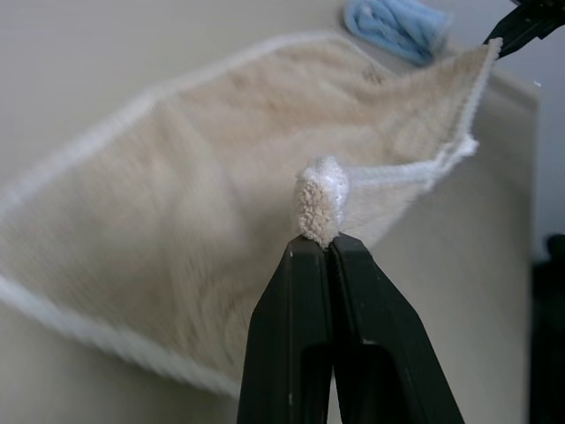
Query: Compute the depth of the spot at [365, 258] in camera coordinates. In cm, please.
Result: 7.5 centimeters
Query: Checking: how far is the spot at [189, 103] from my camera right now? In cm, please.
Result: 23.3 centimeters
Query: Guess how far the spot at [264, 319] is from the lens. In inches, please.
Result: 2.5 inches
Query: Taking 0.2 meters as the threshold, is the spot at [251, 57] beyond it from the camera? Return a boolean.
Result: true
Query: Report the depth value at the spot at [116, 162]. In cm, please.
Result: 18.8 centimeters
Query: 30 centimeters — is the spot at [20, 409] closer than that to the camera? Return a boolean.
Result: true
